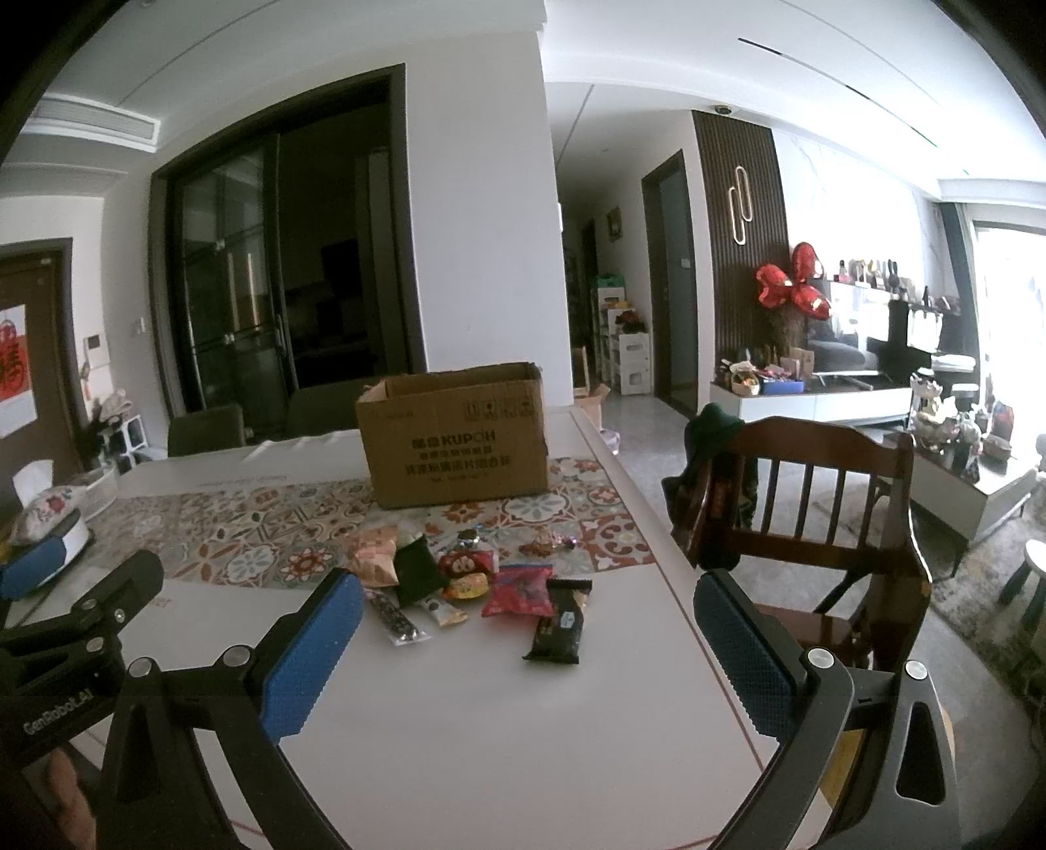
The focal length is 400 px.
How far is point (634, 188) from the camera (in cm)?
319.1
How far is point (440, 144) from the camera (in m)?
1.267
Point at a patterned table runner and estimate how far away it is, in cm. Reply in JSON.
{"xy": [263, 535], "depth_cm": 46.3}
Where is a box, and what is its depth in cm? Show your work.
Location: (444, 438)
Edge pixels: (364, 446), (543, 426)
Apparent span = √((543 - 364)² + (446 - 426)²) = 180 px
Actual span ≈ 22.5 cm
Depth = focal length × actual span / apparent span = 400 × 22.5 / 180 = 50.0 cm
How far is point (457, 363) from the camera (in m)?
1.612
